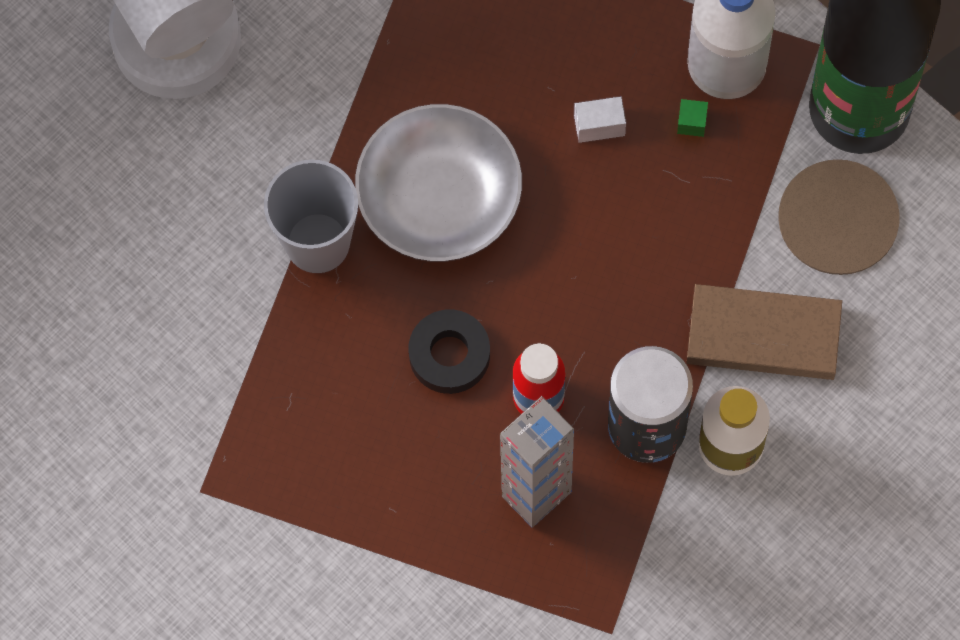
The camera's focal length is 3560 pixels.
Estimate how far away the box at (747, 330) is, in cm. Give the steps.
Physical size: about 12.4 cm
Opposite edges: (691, 324), (838, 340)
Apparent size = sqrt((838 - 691)^2 + (340 - 324)^2) = 148 px
Depth = focal length * physical size / apparent size = 3560 * 12.4 / 148 = 298.3 cm
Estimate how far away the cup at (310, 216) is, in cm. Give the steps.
Physical size: about 7.8 cm
Opposite edges: (266, 216), (355, 216)
Apparent size = 355 - 266 = 89 px
Depth = focal length * physical size / apparent size = 3560 * 7.8 / 89 = 312.0 cm
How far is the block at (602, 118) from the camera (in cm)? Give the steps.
Physical size: about 4.3 cm
Opposite edges: (575, 123), (624, 115)
Apparent size = sqrt((624 - 575)^2 + (123 - 115)^2) = 50 px
Depth = focal length * physical size / apparent size = 3560 * 4.3 / 50 = 306.2 cm
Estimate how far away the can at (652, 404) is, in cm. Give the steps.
Physical size: about 6.5 cm
Opposite edges: (609, 400), (689, 408)
Apparent size = sqrt((689 - 609)^2 + (408 - 400)^2) = 80 px
Depth = focal length * physical size / apparent size = 3560 * 6.5 / 80 = 289.2 cm
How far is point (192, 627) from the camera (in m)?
2.93
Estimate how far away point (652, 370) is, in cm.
286.3
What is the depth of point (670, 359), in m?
2.87
